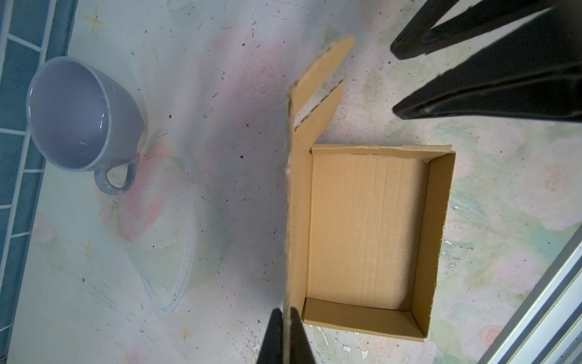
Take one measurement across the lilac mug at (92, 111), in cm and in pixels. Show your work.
Physical size ≈ 11.8 cm
Edges: (61, 168), (111, 78)
Size in the image = √((111 − 61)² + (168 − 78)²) = 103 px
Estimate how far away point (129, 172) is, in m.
0.288
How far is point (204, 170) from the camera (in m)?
0.300
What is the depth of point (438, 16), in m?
0.099
